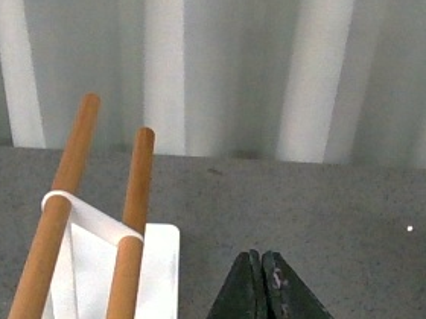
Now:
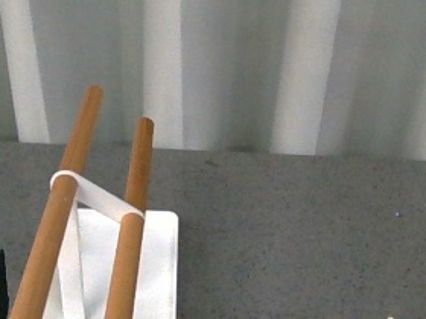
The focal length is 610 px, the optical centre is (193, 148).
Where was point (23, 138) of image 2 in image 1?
[17, 143]
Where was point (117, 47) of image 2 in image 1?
[117, 49]
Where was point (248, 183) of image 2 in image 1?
[253, 193]
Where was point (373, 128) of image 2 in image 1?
[384, 135]
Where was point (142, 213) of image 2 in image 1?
[140, 235]
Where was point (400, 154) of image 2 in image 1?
[412, 162]
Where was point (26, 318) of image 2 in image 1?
out of view
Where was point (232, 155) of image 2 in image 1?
[236, 162]
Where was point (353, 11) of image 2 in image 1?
[366, 14]
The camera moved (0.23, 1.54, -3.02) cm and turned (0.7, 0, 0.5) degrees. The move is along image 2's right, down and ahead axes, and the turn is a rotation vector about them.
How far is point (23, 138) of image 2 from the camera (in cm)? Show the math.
Same point in image 1: (17, 143)
Lens distortion: small
Without the rotation = (17, 143) rotated by (-0.7, 0, -0.5) degrees = (17, 152)
Disparity in y = 152 - 138 = 14 px
Pixels from centre = 152 - 148 = 4 px
Depth = (focal length * move down - pixels from centre * move ahead) / disparity = (610 * 1.54 - 4 * (-3.02)) / 14 = (939.4 - (-12.08)) / 14 = 951.48 / 14 = 68.0 cm
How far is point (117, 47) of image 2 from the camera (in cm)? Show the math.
Same point in image 1: (117, 49)
Lens distortion: small
Without the rotation = (117, 49) rotated by (-0.7, 0, -0.5) degrees = (116, 57)
Disparity in y = 57 - 47 = 10 px
Pixels from centre = 57 - 148 = -91 px
Depth = (focal length * move down - pixels from centre * move ahead) / disparity = (610 * 1.54 - (-91) * (-3.02)) / 10 = (939.4 - 274.82) / 10 = 664.58 / 10 = 66.5 cm
